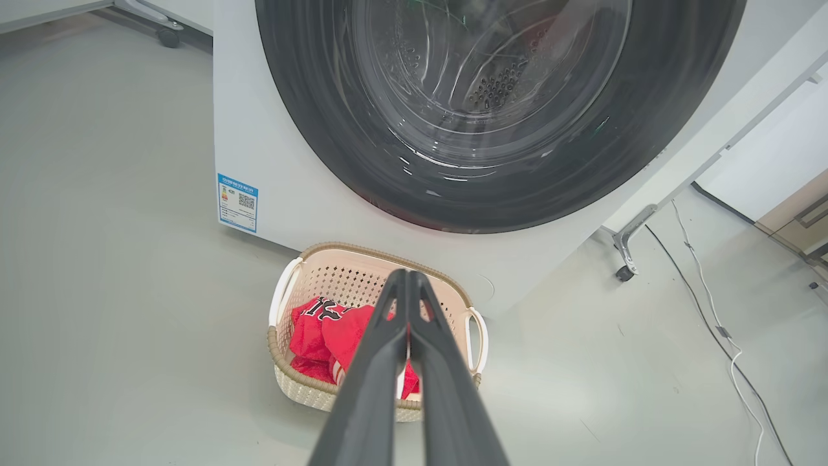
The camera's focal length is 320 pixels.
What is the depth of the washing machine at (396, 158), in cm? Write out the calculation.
Physical size: about 58.2 cm
Endpoints: (215, 158), (653, 158)
Size in the image = 653 - 215 = 438 px
Depth = focal length * physical size / size in the image = 320 * 58.2 / 438 = 42.5 cm
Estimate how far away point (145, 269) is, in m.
0.47
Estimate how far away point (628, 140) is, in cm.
34.7
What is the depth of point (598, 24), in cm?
32.4
